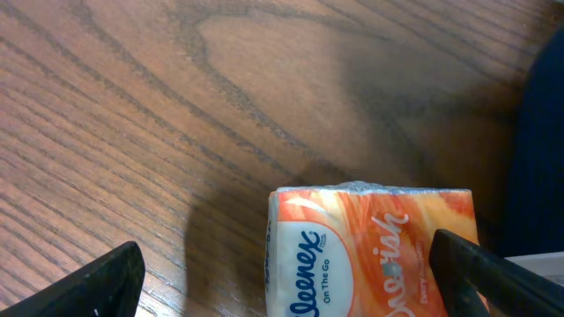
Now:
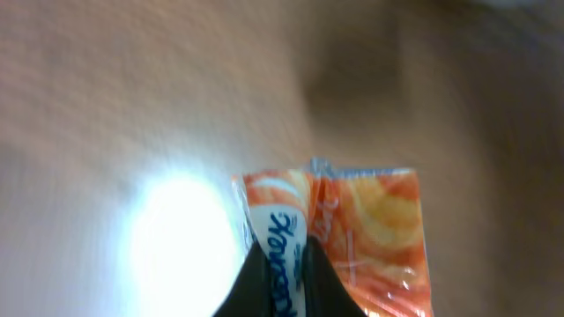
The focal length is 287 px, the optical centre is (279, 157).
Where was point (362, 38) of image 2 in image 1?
out of view
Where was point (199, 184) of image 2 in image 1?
out of view
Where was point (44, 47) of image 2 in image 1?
out of view
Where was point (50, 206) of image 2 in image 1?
out of view
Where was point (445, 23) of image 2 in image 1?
out of view
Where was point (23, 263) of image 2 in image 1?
out of view
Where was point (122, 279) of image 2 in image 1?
out of view
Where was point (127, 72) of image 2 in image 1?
out of view
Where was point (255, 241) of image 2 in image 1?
on the gripper
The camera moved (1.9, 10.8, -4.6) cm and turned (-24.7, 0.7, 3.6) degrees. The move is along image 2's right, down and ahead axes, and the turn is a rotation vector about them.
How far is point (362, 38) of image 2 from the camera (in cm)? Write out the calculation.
Match in image 1: out of view, so can't triangulate
Depth ≈ 18.4 cm
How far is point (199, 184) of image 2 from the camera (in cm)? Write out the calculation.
Match in image 1: out of view, so can't triangulate
Depth ≈ 19.9 cm
